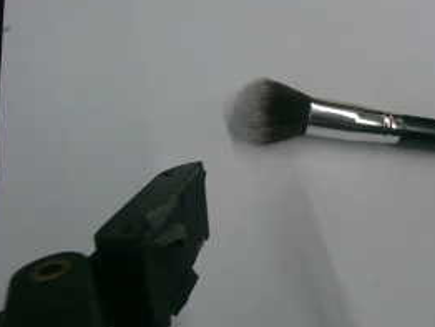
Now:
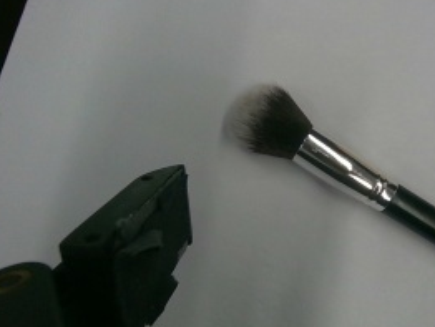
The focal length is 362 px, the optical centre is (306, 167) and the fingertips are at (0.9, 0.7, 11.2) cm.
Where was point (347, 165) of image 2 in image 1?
[353, 115]
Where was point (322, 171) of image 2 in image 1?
[333, 129]
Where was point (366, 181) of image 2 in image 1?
[374, 121]
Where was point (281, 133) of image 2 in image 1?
[287, 113]
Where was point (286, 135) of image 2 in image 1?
[292, 117]
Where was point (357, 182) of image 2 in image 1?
[367, 125]
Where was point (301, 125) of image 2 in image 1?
[301, 102]
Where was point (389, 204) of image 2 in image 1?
[402, 132]
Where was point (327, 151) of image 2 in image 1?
[332, 112]
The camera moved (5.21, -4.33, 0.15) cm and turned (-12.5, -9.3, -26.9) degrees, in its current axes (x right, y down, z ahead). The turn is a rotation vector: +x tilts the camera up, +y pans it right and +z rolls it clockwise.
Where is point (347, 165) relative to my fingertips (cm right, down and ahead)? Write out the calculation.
In image 1: (353, 115)
Lens distortion: small
With the camera's turn undone = (353, 115) rotated by (12.5, 9.3, 26.9) degrees = (456, 74)
Shift in x = 456 - 347 = 109 px
Pixels from centre = 456 - 306 = 150 px
Depth = (focal length · move right - pixels from centre · move ahead) / shift = (362 · 5.21 - 150 · 0.15) / 109 = (1886.02 - 22.5) / 109 = 1863.52 / 109 = 17.1 cm
Right of the camera = (x - centre x) · depth / focal length = (347 - 306) · 17.1 / 362 = 1.9 cm
Down from the camera = (y - centre y) · depth / focal length = (165 - 167) · 17.1 / 362 = -0.1 cm
From the fingertips = (right, down, depth) - fingertips = (1.9, -0.1, 17.1) - (0.9, 0.7, 11.2) = (1.0, -0.8, 5.9) cm
Between the fingers? no
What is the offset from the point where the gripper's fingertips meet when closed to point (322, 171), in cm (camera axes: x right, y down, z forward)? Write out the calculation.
In image 1: (333, 129)
Lens distortion: small
With the camera's turn undone = (333, 129) rotated by (12.5, 9.3, 26.9) degrees = (429, 79)
Shift in x = 429 - 322 = 107 px
Pixels from centre = 429 - 306 = 123 px
Depth = (focal length · move right - pixels from centre · move ahead) / shift = (362 · 5.21 - 123 · 0.15) / 107 = (1886.02 - 18.45) / 107 = 1867.57 / 107 = 17.5 cm
Right of the camera = (x - centre x) · depth / focal length = (322 - 306) · 17.5 / 362 = 0.8 cm
Down from the camera = (y - centre y) · depth / focal length = (171 - 167) · 17.5 / 362 = 0.2 cm
From the fingertips = (right, down, depth) - fingertips = (0.8, 0.2, 17.5) - (0.9, 0.7, 11.2) = (-0.1, -0.5, 6.3) cm
Between the fingers? no
